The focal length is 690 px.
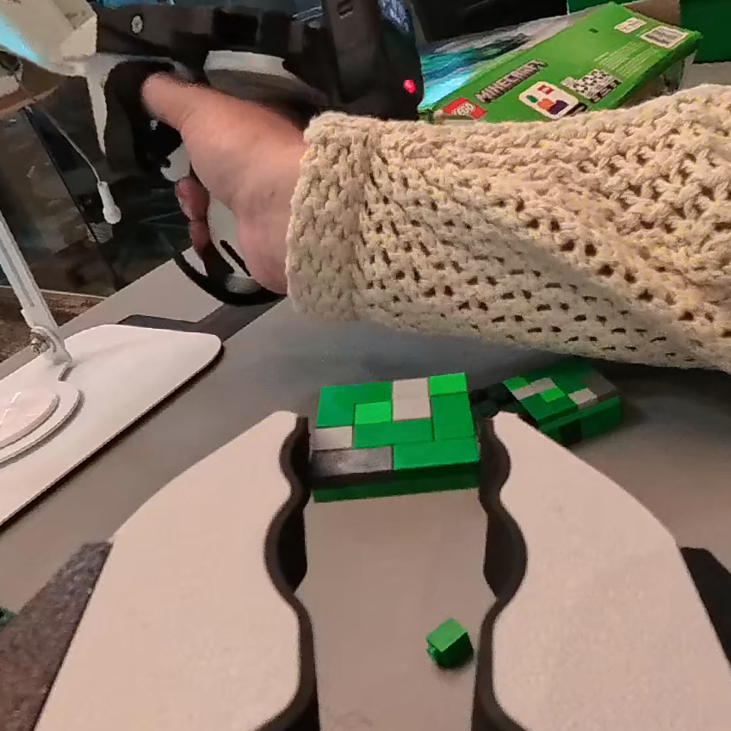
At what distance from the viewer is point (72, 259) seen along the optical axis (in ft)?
11.57

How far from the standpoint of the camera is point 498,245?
9.61 inches

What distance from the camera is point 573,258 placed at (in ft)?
0.74

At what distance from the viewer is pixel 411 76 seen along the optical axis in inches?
12.14

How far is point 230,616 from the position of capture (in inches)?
3.11

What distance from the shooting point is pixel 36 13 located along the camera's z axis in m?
0.40

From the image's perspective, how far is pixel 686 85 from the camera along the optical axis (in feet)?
1.94
